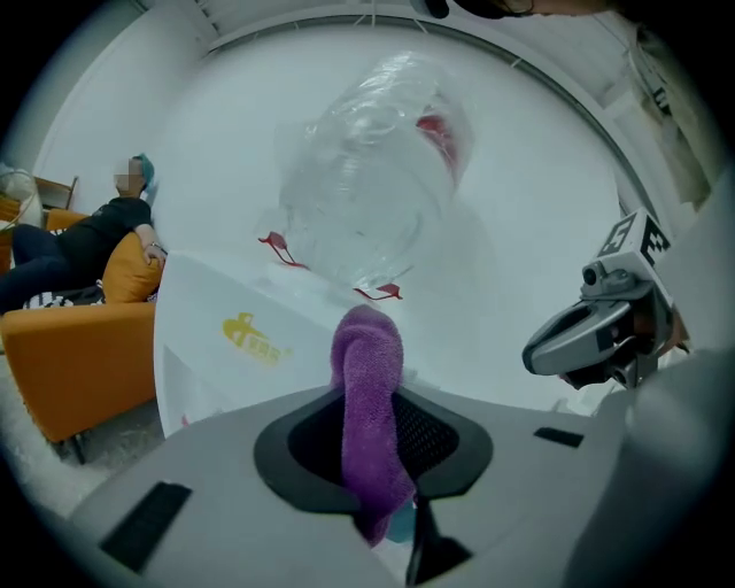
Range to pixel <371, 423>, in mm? I'd estimate 83 mm.
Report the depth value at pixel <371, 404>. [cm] About 8.8 cm.
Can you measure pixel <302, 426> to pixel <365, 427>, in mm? Around 38 mm.
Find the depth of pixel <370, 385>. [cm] Roughly 9.2 cm from the viewpoint.
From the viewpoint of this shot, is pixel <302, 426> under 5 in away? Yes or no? Yes
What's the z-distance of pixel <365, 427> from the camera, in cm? Close to 8.1 cm.
